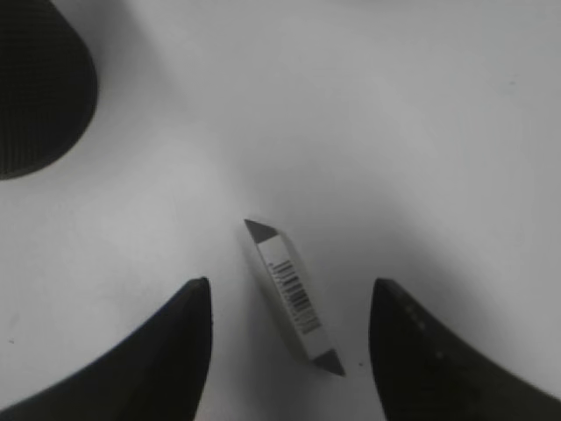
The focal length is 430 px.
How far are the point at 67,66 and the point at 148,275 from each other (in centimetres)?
8.3

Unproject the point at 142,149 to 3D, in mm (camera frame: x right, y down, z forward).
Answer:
(-56, -19, 177)

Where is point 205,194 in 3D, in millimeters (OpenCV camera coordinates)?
(-30, 0, 174)

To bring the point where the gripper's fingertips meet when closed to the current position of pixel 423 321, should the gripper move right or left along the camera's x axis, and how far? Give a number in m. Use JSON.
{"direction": "right", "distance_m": 0.028}

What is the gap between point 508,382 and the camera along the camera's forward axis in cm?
7.1

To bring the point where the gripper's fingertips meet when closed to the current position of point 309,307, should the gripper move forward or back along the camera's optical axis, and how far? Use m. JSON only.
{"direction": "forward", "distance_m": 0.042}

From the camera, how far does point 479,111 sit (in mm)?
186

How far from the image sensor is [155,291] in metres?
0.167

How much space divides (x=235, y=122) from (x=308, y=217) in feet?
0.164

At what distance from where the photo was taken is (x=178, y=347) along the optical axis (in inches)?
3.50

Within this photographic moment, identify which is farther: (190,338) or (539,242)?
(539,242)

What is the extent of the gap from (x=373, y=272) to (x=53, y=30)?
14.7cm

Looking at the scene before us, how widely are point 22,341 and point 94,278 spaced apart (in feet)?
0.110

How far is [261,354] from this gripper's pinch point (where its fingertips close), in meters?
0.052

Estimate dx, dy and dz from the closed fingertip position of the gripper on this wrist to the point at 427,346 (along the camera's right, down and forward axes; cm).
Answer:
(2.5, -0.6, -3.7)

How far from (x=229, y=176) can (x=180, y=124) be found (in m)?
0.030

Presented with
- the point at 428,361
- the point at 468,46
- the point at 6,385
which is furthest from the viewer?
the point at 468,46

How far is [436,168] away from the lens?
181mm

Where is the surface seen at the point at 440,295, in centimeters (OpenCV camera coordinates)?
(6.3, 4.0, 17.1)

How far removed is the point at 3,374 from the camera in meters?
0.159

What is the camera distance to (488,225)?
17.7 centimetres

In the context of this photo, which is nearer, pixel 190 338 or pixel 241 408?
pixel 190 338

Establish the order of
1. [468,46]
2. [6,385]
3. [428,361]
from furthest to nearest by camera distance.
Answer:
1. [468,46]
2. [6,385]
3. [428,361]

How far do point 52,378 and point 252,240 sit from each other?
0.089m

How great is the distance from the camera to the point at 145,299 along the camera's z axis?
166 mm

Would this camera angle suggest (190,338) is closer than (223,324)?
Yes

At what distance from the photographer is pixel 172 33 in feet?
0.612
